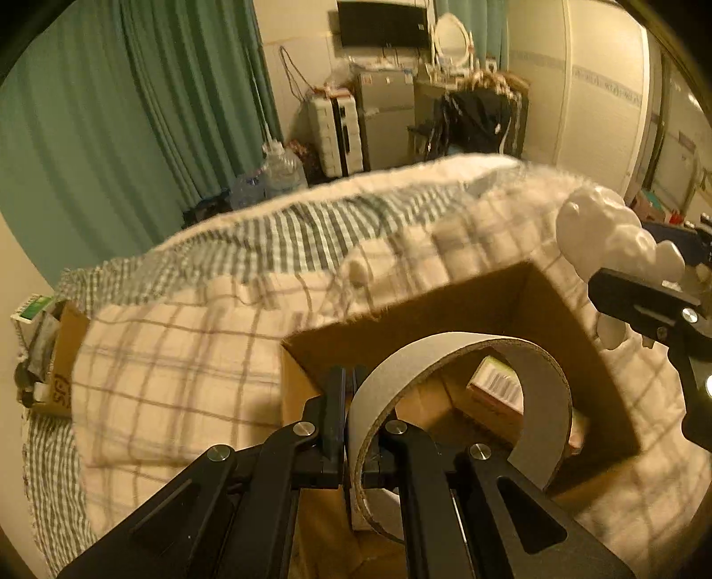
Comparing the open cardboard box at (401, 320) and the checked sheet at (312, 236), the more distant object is the checked sheet.
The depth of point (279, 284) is 32 centimeters.
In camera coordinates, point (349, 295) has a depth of 32 centimeters.
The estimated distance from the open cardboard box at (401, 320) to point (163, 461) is 24 centimeters.
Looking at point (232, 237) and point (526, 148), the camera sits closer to point (232, 237).
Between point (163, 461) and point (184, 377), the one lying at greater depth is point (184, 377).
